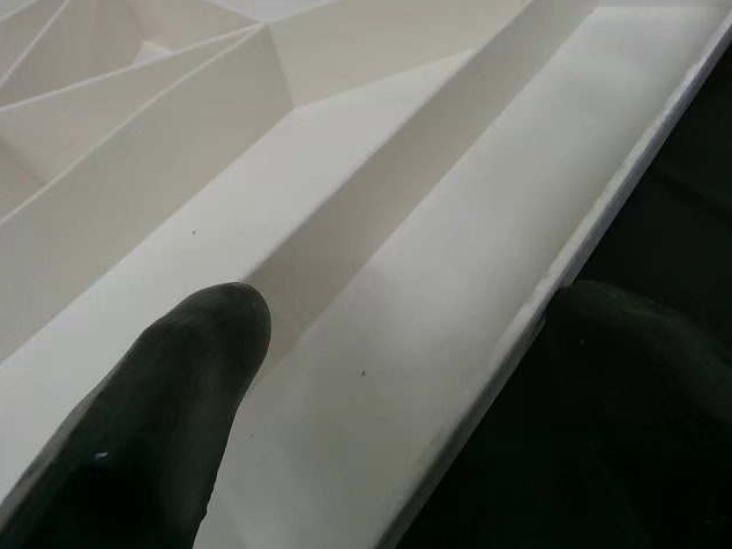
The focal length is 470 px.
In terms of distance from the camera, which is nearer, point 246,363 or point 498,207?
point 246,363

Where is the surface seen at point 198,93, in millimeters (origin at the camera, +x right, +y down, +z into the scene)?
(-57, -61, 158)

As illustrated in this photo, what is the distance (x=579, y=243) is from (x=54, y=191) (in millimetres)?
146

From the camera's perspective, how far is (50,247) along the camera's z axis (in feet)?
0.47

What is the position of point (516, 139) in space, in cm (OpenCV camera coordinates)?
(5.0, -4.5, 15.5)

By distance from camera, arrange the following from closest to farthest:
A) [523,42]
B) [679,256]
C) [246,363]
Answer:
[246,363] → [679,256] → [523,42]

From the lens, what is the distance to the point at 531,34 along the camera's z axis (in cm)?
16.1

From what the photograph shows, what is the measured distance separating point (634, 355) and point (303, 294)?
8.0cm

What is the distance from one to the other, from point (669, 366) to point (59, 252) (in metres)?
0.16

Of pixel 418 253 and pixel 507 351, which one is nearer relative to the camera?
pixel 507 351

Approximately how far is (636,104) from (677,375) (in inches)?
4.74

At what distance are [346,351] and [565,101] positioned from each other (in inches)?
4.52

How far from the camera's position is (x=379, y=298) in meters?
0.13

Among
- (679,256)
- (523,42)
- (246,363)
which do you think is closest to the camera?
(246,363)

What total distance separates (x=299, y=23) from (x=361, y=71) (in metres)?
0.03

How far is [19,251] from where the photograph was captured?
5.42 inches

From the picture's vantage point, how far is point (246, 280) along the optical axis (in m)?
0.11

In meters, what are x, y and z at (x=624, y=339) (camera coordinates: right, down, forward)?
(0.041, 0.010, 0.074)

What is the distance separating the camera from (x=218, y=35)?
0.20 metres

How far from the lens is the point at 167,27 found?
217 mm

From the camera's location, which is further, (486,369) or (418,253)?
(418,253)

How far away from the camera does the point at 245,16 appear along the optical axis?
190 millimetres

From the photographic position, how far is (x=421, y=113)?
5.52 inches
